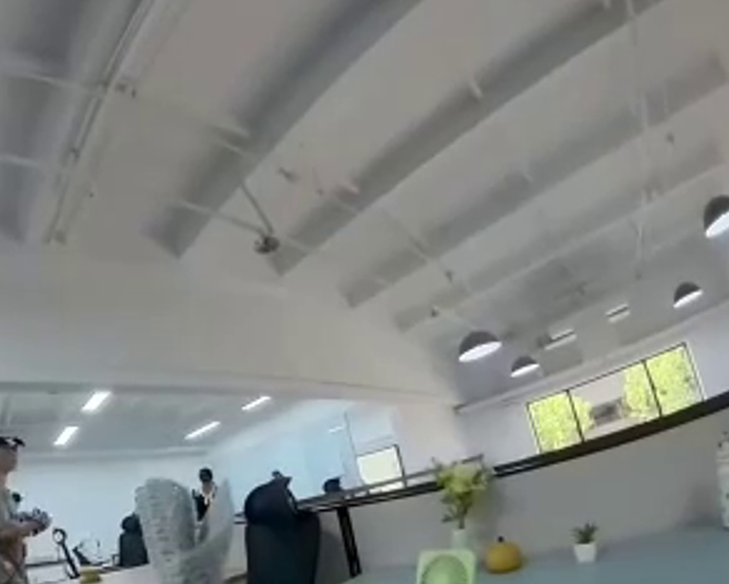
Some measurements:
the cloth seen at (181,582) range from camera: 0.067 meters
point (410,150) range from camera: 3.829 meters
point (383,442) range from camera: 5.708 meters
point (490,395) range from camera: 6.520 meters
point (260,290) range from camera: 4.145 meters
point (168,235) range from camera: 3.265 meters
